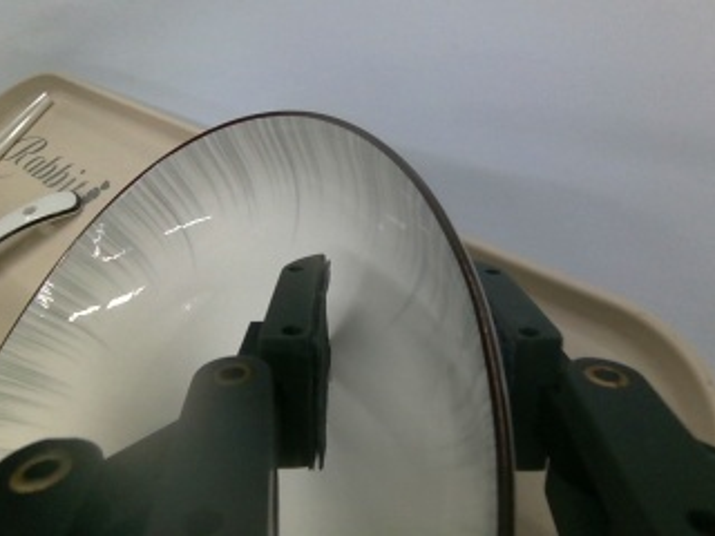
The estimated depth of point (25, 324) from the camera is 16.9 cm.
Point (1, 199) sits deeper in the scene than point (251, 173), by 8.9 cm.
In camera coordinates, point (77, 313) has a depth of 17.3 cm.
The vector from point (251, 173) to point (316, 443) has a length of 10.4 cm.
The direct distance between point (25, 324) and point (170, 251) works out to 5.6 cm.
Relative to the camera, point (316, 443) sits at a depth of 8.1 cm.
